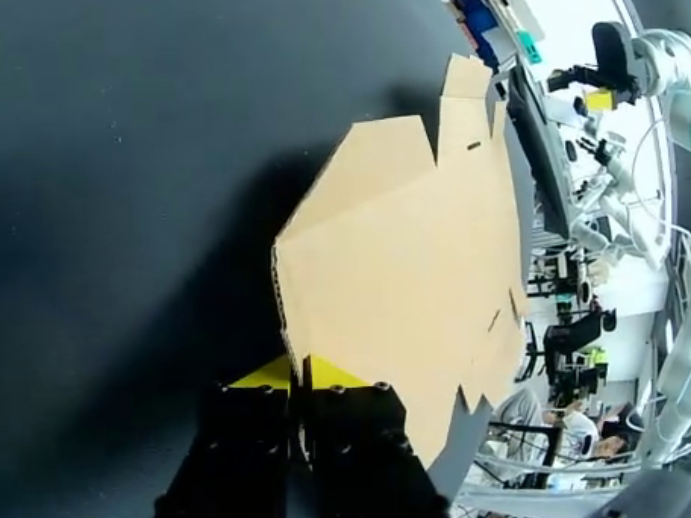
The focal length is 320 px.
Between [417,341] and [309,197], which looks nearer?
[309,197]

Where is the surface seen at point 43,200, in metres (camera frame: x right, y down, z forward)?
(-0.109, -0.020, 0.076)

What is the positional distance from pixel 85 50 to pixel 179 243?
0.105m

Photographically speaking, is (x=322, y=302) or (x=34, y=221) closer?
(x=34, y=221)

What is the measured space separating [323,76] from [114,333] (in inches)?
7.54

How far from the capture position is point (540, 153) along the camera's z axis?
43.38 inches

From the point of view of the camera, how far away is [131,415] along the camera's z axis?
92 millimetres

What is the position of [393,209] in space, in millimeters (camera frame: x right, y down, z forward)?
(28, -29, 185)

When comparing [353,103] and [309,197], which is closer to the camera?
[309,197]

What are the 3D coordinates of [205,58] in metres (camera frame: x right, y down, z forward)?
(-0.069, -0.103, 0.129)

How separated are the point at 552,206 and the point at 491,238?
125.3 centimetres

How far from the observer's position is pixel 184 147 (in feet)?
0.392

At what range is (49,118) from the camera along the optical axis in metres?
0.076

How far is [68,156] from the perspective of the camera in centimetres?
8.4

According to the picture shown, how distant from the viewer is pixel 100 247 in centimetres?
9.3

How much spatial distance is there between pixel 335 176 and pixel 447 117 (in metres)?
0.146

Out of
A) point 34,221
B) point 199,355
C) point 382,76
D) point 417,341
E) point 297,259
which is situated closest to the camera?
point 34,221

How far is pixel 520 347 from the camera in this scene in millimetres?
384

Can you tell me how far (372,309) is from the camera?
168mm

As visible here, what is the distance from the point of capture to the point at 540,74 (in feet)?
10.389

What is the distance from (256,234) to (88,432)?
0.379 ft

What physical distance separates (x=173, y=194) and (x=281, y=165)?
5.9 cm

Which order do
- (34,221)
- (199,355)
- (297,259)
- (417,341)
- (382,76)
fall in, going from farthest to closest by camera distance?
(382,76), (417,341), (297,259), (199,355), (34,221)
